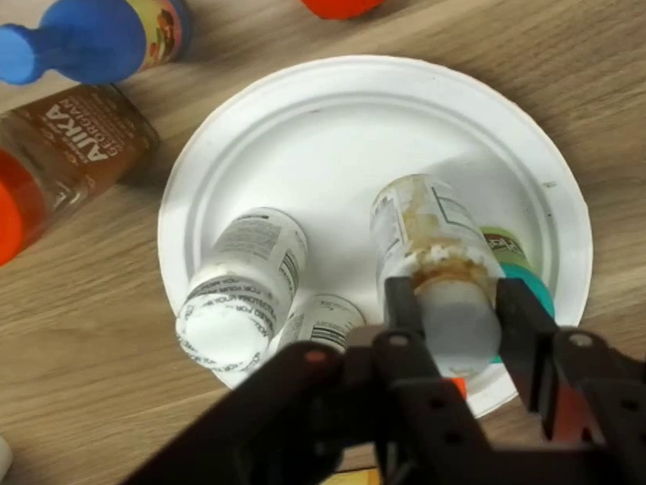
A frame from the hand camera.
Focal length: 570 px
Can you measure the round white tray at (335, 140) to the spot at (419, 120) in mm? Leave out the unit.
42
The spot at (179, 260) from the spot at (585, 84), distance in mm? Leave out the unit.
216
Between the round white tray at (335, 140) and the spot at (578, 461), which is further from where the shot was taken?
round white tray at (335, 140)
